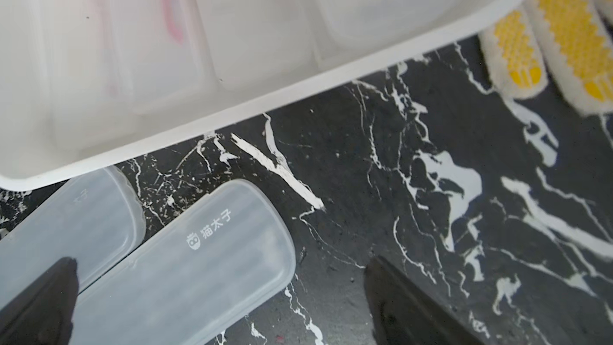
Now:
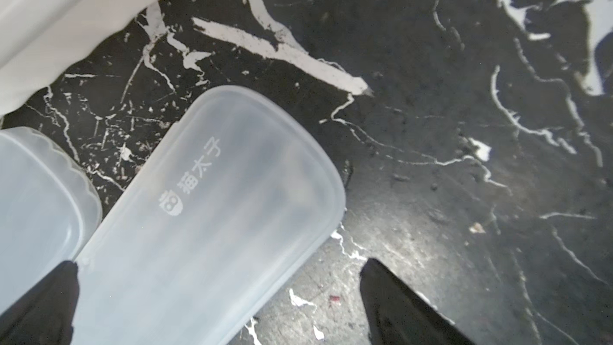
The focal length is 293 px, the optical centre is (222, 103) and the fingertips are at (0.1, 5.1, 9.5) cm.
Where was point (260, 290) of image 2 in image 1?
[233, 315]
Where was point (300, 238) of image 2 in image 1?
[264, 287]
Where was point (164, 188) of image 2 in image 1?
[191, 231]
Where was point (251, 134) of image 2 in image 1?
[250, 214]
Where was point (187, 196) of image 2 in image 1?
[204, 239]
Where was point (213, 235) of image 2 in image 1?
[212, 269]
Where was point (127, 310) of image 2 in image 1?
[145, 304]
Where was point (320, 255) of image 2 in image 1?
[276, 304]
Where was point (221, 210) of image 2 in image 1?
[221, 255]
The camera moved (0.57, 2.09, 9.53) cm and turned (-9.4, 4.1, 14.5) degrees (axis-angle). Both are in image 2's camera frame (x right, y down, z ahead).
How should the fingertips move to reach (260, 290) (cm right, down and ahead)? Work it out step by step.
Same point in image 1: (233, 315)
Lens distortion: small, but non-square pixels can throw off triangulation
Depth ~ 13.4 cm
Right of the camera ~ 1.8 cm
Down from the camera ~ 8.0 cm
From the fingertips = (right, down, depth) - fingertips = (1.8, 8.0, 13.4) - (0.1, 5.1, 9.5) = (1.7, 2.9, 3.9) cm
Would the fingertips close on that exact spot? no
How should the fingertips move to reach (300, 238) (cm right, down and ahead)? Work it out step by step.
Same point in image 1: (264, 287)
Lens distortion: small, but non-square pixels can throw off triangulation
Depth ~ 12.6 cm
Right of the camera ~ 3.4 cm
Down from the camera ~ 5.4 cm
From the fingertips = (right, down, depth) - fingertips = (3.4, 5.4, 12.6) - (0.1, 5.1, 9.5) = (3.3, 0.3, 3.1) cm
Would the fingertips close on that exact spot? no
